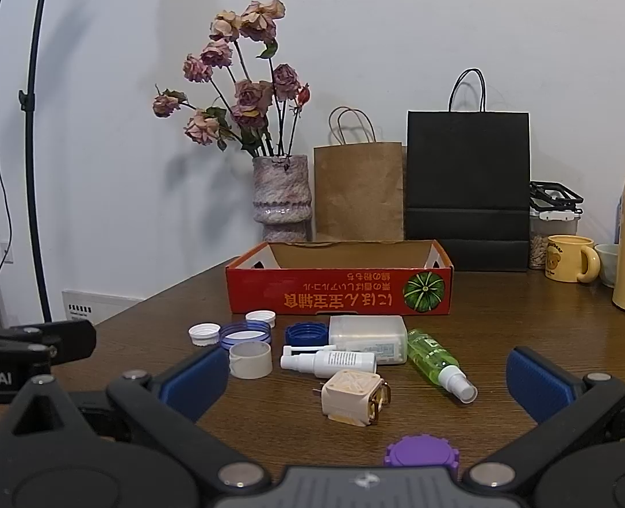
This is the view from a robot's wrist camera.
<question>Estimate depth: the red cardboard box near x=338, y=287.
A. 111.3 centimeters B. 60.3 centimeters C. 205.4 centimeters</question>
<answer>B</answer>
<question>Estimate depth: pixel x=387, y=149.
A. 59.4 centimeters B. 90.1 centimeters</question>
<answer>B</answer>
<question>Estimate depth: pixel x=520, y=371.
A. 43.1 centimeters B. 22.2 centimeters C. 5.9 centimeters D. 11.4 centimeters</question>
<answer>D</answer>
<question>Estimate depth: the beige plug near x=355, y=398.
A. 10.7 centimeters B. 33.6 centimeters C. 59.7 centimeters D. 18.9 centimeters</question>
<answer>B</answer>
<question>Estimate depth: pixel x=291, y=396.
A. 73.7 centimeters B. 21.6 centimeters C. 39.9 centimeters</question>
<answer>C</answer>
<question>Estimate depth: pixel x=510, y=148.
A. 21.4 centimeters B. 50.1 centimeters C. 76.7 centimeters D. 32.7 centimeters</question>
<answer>C</answer>
